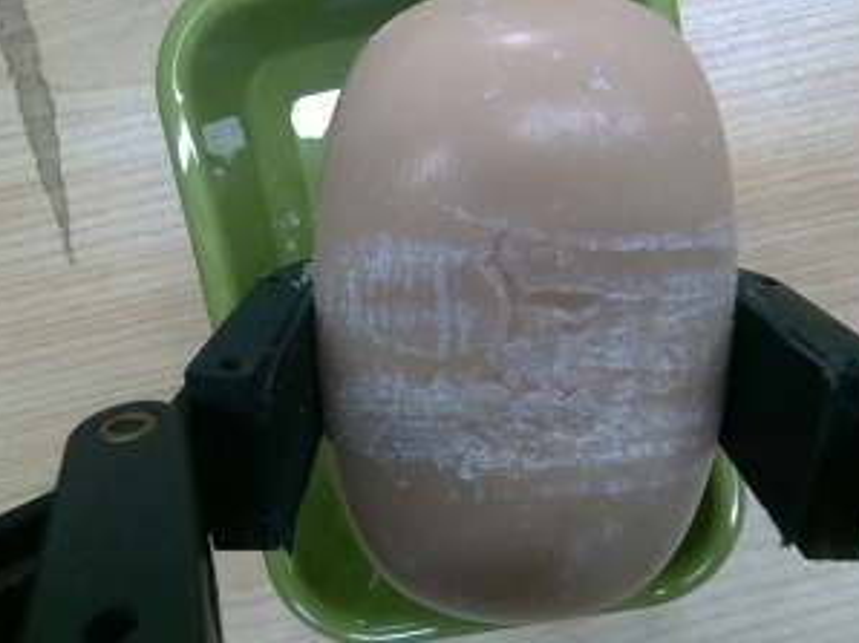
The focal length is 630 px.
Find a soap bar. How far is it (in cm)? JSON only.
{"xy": [523, 232], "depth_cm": 6.5}
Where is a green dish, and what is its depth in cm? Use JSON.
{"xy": [269, 30], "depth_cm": 12.0}
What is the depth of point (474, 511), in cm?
7.4
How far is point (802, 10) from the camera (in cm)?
13.8
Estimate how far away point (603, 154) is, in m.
0.064
